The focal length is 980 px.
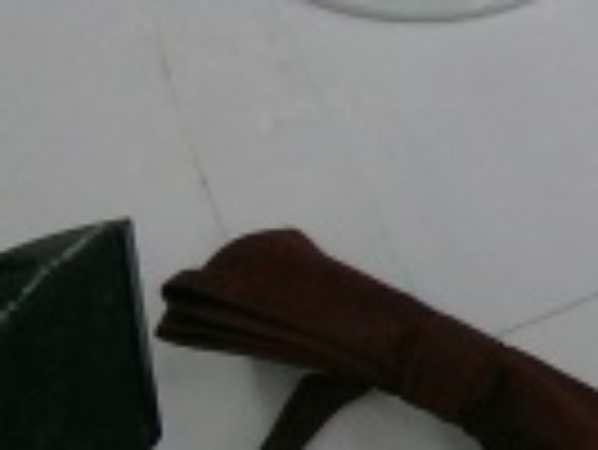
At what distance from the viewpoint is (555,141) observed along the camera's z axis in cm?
25.9

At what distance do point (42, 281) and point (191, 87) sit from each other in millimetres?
209

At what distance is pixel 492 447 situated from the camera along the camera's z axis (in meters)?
0.193

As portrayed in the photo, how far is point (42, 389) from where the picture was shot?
0.258 ft

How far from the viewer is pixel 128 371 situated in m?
0.090

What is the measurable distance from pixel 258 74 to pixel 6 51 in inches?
2.83

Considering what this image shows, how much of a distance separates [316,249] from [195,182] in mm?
48

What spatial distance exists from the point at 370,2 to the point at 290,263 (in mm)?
105

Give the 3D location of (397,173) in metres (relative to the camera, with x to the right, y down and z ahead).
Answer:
(0.027, -0.014, 0.260)

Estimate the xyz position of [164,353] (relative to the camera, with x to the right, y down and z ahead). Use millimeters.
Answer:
(-30, 30, 241)

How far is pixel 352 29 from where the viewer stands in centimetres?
28.9

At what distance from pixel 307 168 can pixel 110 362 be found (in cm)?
18.0

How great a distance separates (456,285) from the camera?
24.0cm

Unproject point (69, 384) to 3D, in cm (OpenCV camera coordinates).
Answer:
(-1.7, 1.2, 8.2)

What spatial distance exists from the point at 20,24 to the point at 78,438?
241 millimetres

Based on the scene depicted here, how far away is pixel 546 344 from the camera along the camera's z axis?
0.229 m

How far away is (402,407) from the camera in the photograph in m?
0.225

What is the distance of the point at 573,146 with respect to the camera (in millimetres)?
257
